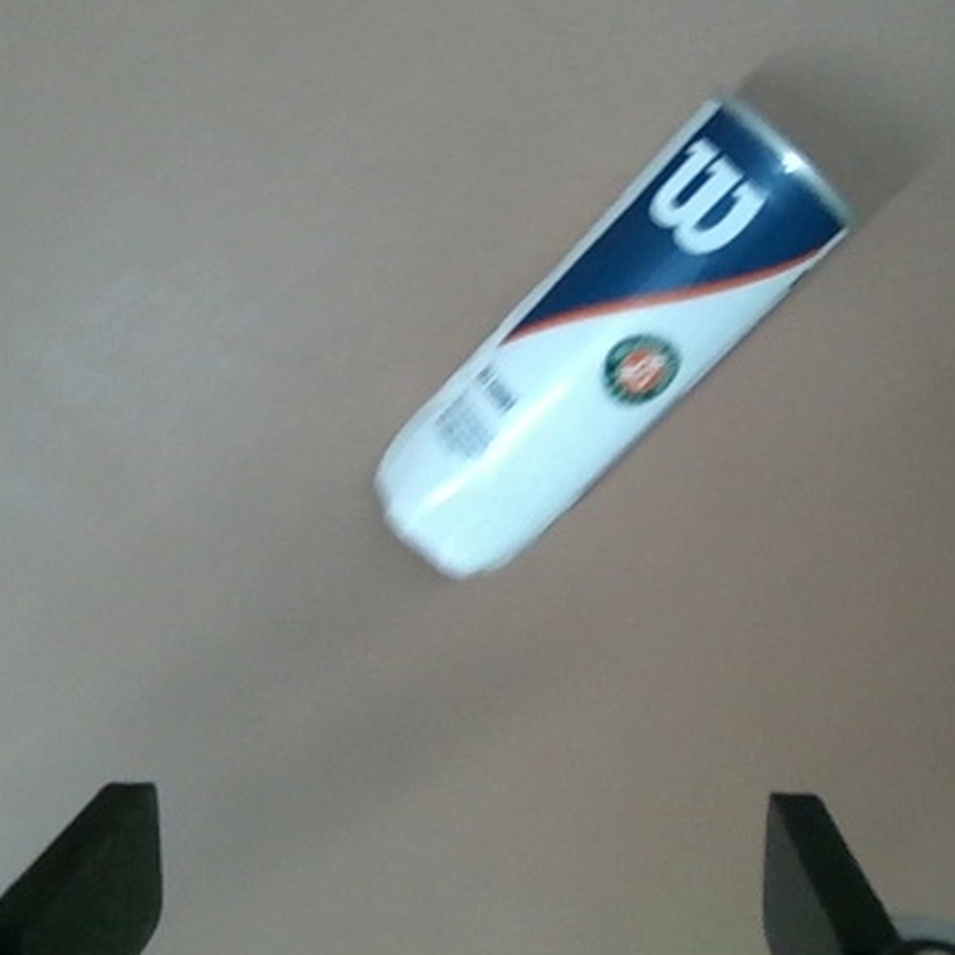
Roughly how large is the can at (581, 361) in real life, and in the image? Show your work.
Real span ≈ 21.1 cm
Opposite edges: (404, 539), (794, 149)
Span in the image = √((794 - 404)² + (539 - 149)²) = 552 px
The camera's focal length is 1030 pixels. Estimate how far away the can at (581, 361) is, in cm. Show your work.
Distance = focal length · real span / span in the image = 1030 · 21.1 / 552 = 39.4 cm
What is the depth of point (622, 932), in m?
0.565
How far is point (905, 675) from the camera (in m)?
0.498
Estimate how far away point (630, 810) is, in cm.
53.7
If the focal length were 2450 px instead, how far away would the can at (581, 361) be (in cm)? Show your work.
Distance = focal length · real span / span in the image = 2450 · 21.1 / 552 = 93.7 cm
